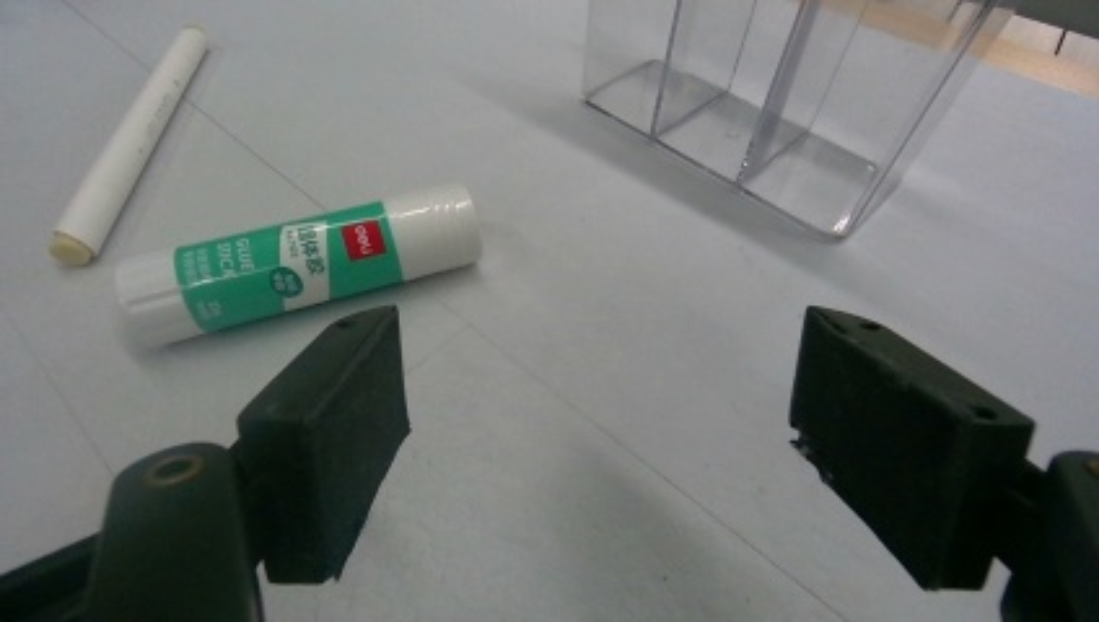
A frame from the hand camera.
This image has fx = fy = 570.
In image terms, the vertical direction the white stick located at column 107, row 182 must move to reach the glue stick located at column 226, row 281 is down.
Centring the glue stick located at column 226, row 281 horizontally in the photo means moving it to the right.
